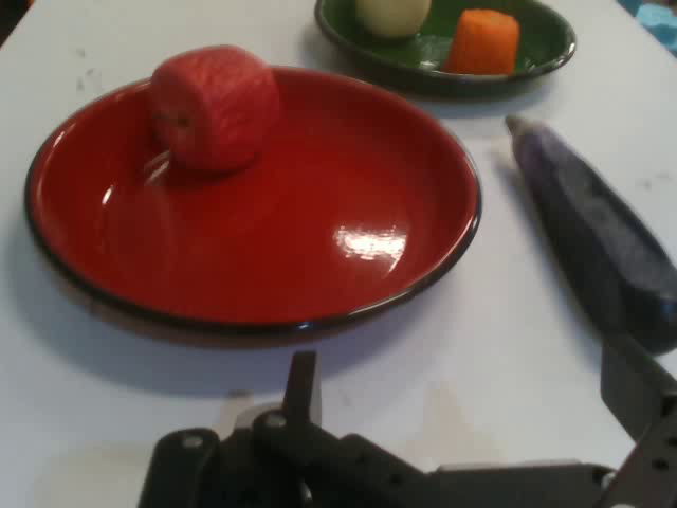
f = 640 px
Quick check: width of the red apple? 76 mm.
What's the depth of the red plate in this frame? 352 mm.
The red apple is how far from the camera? 365 mm.
